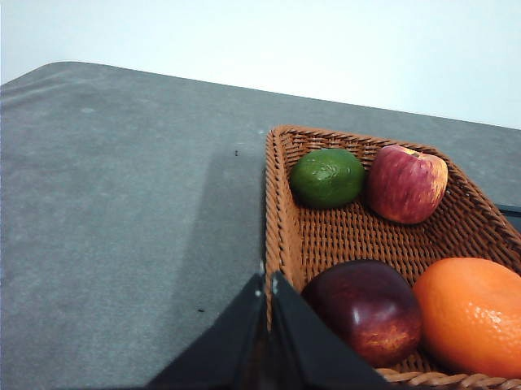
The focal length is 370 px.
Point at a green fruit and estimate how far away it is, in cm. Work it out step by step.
Pixel: (327, 178)
Edges: (325, 148), (329, 208)
Span in the image = √((329 - 325)² + (208 - 148)²) = 60 px
Actual span ≈ 5.8 cm
Depth = focal length × actual span / span in the image = 370 × 5.8 / 60 = 35.8 cm
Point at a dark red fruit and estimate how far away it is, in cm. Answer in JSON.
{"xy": [368, 309], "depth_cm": 19.2}
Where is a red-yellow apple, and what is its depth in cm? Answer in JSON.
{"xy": [406, 184], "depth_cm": 33.1}
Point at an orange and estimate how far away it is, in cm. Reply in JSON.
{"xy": [472, 312], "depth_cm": 20.5}
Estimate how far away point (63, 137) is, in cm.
43.6
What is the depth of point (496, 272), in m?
0.228
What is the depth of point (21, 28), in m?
0.661
